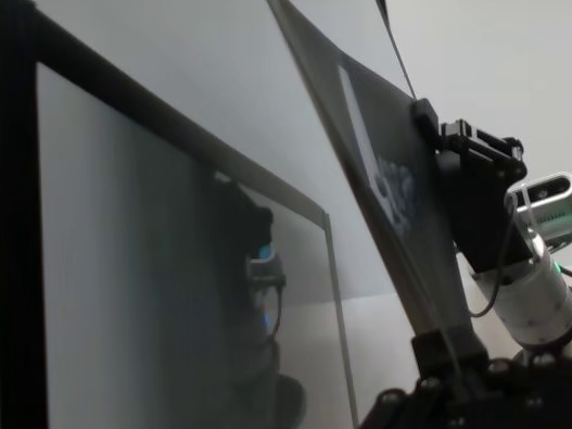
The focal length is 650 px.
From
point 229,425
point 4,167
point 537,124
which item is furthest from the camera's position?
point 537,124

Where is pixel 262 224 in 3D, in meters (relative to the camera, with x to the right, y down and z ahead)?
(-0.011, 0.005, 0.313)

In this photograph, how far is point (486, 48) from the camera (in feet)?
5.137

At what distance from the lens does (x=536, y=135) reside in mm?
1494

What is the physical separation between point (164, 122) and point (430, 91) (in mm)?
1457

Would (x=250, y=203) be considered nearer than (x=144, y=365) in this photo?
No

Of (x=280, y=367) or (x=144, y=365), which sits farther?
(x=280, y=367)

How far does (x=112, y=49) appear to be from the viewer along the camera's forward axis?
216 millimetres

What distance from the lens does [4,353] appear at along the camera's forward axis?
14.7 cm

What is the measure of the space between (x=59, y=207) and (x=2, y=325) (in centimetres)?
3.8

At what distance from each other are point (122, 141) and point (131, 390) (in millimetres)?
77

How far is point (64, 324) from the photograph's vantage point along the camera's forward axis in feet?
0.548

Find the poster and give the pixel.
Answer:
(373,202)

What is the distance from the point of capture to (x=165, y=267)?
21.8cm

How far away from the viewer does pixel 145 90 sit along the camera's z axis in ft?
0.759

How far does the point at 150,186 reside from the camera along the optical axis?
8.60 inches

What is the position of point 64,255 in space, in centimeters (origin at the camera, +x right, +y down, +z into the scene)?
(-5.8, 1.1, 17.2)

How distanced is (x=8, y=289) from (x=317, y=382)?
22.6cm
